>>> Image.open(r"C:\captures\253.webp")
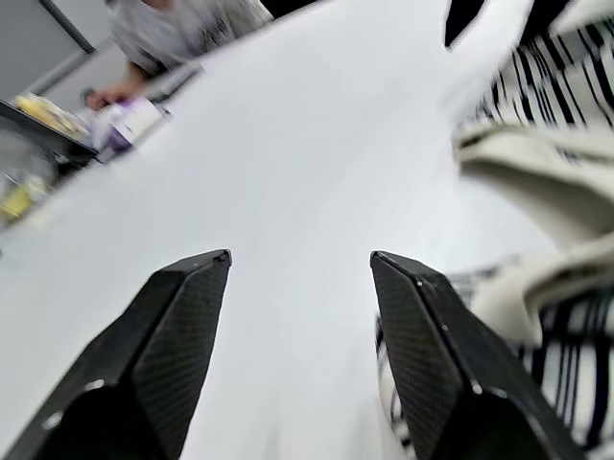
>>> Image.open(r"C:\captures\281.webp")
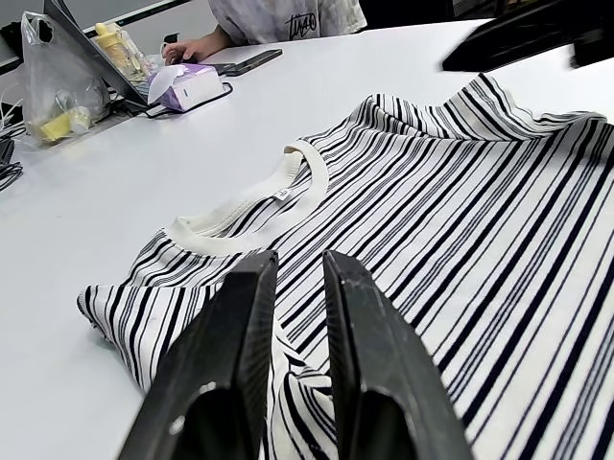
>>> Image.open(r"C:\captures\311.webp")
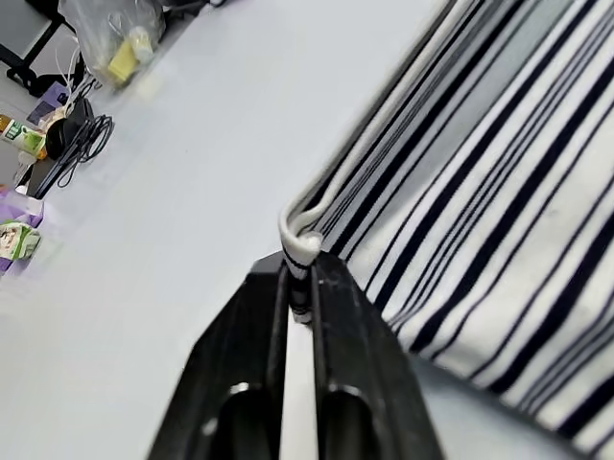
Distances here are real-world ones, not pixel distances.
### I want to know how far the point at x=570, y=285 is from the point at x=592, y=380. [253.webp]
0.035 meters

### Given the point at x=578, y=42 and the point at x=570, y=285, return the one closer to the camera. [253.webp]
The point at x=570, y=285

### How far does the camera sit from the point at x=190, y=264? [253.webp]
0.078 meters

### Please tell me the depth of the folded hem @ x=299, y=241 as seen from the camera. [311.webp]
0.083 meters

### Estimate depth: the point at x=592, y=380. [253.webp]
0.100 meters

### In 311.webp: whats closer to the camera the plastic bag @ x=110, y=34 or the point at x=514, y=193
The point at x=514, y=193

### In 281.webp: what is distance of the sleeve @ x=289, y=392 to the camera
0.129 meters

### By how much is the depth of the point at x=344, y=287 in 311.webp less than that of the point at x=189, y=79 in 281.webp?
0.463 meters

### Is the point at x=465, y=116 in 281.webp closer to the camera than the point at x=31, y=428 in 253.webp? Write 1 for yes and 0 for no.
0

